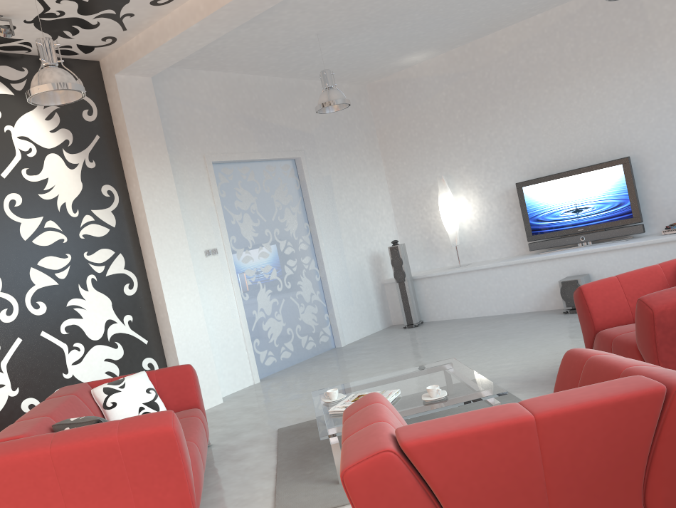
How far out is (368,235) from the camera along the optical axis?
884cm

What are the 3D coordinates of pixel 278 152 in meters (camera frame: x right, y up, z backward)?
(-0.72, 1.24, -7.71)

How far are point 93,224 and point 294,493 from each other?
340 centimetres

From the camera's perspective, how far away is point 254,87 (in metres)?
7.59

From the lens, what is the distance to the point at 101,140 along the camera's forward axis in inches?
235

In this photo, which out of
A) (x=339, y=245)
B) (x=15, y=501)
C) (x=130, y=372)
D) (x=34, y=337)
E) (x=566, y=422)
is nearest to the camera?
(x=566, y=422)

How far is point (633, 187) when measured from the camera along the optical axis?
700 centimetres

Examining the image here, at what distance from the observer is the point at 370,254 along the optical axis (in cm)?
882

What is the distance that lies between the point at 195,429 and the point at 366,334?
4735 millimetres

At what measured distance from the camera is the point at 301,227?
798cm

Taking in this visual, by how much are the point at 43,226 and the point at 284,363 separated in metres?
3.14

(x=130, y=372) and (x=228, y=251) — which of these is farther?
(x=228, y=251)

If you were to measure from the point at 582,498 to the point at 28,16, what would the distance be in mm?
4968

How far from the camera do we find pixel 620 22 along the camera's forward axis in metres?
7.06

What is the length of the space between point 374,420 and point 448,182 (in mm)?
6902

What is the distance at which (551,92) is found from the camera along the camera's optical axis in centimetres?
765

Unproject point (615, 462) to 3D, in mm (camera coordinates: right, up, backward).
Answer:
(801, -603, -1815)

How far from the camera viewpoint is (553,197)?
759 cm

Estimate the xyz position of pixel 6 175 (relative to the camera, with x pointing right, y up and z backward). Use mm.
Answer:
(-2752, 649, -5266)

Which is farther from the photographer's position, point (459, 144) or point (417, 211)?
point (417, 211)

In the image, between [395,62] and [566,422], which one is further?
[395,62]

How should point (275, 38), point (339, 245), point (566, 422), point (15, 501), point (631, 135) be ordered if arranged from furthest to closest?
point (339, 245)
point (631, 135)
point (275, 38)
point (15, 501)
point (566, 422)

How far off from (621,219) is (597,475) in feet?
19.5
